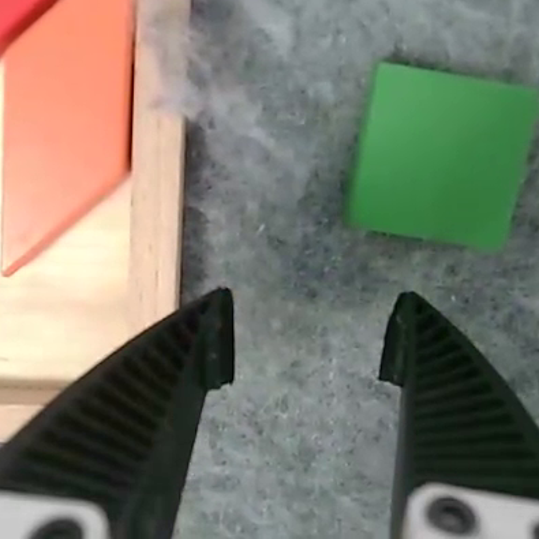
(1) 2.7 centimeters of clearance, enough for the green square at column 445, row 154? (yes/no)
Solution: no
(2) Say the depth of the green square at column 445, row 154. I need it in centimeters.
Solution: 13.9 centimeters
